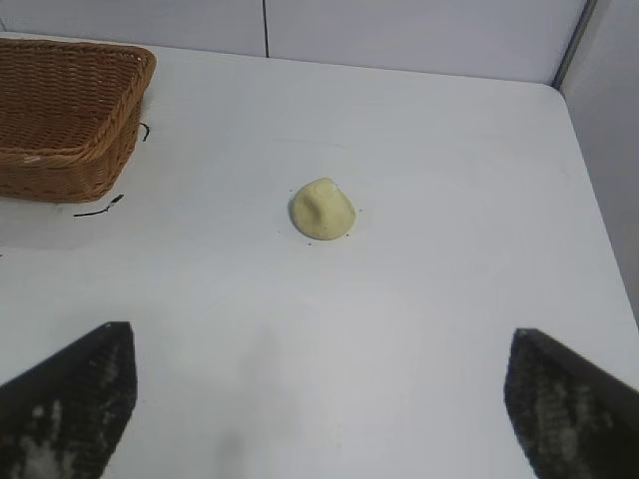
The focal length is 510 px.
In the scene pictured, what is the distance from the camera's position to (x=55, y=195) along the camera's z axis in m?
0.486

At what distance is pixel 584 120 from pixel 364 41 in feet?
0.966

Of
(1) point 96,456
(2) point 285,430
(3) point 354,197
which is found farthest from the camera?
(3) point 354,197

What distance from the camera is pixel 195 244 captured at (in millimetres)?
481

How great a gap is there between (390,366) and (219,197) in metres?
0.246

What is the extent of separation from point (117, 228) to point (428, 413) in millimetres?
329

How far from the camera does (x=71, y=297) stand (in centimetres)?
44.2

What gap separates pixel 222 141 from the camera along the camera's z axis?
586 mm

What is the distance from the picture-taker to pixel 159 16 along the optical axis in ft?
2.293

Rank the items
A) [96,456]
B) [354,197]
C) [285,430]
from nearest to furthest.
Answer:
[96,456] < [285,430] < [354,197]

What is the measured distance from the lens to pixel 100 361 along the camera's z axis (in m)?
0.102

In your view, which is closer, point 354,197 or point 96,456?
point 96,456

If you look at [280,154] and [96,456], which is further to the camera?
[280,154]

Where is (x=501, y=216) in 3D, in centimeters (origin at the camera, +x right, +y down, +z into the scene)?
(17.6, -1.2, 50.6)

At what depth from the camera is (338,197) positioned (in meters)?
0.478

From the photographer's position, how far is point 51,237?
1.595 ft

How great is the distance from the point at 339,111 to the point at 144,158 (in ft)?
0.769

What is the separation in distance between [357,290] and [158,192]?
0.772 ft

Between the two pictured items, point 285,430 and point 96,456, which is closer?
point 96,456

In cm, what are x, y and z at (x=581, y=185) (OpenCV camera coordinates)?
(26.9, -4.5, 53.7)

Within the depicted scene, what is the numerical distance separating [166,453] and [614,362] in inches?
13.40

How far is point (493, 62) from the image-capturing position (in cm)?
68.6

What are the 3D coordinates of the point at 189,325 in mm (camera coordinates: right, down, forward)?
(-110, 80, 423)
